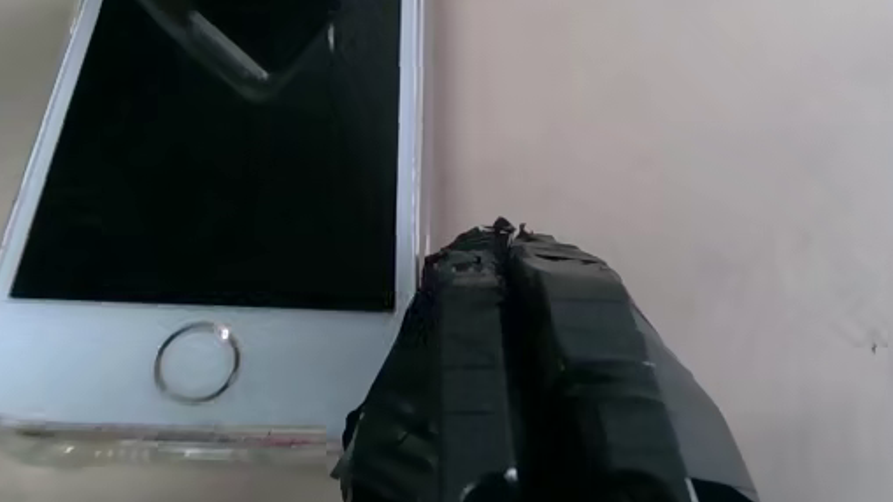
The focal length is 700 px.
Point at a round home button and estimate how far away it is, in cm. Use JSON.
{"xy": [199, 357], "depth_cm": 9.5}
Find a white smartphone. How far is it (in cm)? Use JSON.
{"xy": [206, 269], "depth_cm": 10.0}
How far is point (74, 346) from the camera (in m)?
0.094
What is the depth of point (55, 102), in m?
0.110
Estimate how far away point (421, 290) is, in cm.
8.1
